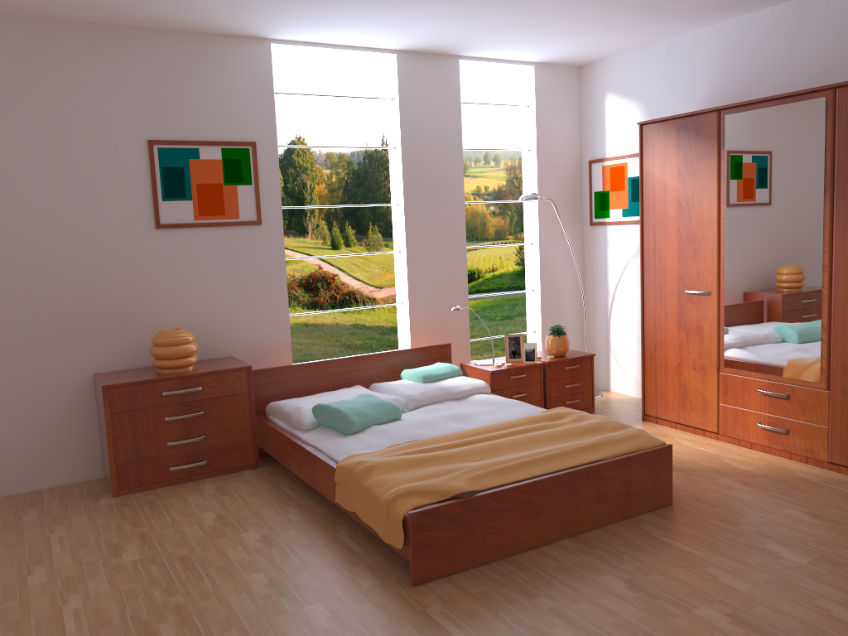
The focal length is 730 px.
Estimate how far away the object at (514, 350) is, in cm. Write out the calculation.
Edge pixels: (514, 333), (514, 362)
Actual span ≈ 20.1 cm
Apparent span = 362 − 333 = 29 px
Depth = focal length × actual span ÷ apparent span = 730 × 20.1 ÷ 29 = 506.0 cm
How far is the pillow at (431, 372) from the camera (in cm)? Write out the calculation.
Edge pixels: (401, 379), (459, 367)
Actual span ≈ 38.5 cm
Apparent span = √((459 − 401)² + (379 − 367)²) = 59 px
Depth = focal length × actual span ÷ apparent span = 730 × 38.5 ÷ 59 = 476.4 cm
